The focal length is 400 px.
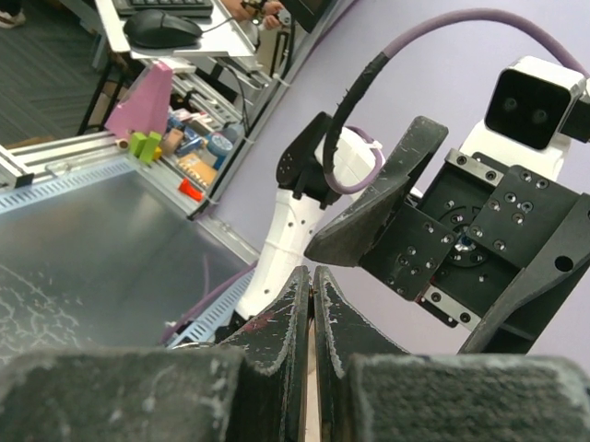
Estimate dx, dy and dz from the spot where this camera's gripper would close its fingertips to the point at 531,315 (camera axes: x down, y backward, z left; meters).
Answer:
(0.024, -0.035, -0.107)

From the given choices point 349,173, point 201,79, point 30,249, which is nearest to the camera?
point 349,173

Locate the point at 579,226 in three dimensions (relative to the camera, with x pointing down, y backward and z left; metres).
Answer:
(0.002, -0.179, -0.135)

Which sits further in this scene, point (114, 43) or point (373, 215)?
point (114, 43)

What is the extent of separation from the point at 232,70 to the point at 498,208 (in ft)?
2.126

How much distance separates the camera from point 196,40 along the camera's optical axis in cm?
58.4

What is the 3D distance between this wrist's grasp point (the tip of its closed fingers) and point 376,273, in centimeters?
10.1

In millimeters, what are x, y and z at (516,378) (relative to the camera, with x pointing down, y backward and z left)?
(13, -31, -18)

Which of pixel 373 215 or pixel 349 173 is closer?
pixel 373 215

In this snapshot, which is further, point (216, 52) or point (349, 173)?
point (216, 52)

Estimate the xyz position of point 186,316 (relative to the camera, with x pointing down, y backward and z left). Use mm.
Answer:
(163, -694, 184)

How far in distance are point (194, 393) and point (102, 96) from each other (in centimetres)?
194.0

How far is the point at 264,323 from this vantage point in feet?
0.307

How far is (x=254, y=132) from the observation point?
80.7cm

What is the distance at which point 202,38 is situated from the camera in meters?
0.600

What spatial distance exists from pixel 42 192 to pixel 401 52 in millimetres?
672

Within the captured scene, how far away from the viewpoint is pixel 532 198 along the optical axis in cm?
20.5

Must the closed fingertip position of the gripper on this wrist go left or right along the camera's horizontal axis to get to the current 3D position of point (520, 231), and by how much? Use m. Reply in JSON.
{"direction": "right", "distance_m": 0.114}

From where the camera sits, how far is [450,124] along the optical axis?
2.234ft

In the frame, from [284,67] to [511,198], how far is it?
61.0 centimetres

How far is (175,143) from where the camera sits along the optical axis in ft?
3.353

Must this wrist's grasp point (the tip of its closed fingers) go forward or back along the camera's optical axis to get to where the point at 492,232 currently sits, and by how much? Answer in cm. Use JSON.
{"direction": "forward", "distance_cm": 6.2}

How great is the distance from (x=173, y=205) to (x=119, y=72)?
1.049 m

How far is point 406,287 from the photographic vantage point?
23.2 cm

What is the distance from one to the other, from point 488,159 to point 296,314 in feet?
0.609

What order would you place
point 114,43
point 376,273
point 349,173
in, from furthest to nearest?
1. point 114,43
2. point 349,173
3. point 376,273

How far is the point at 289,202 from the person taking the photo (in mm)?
561
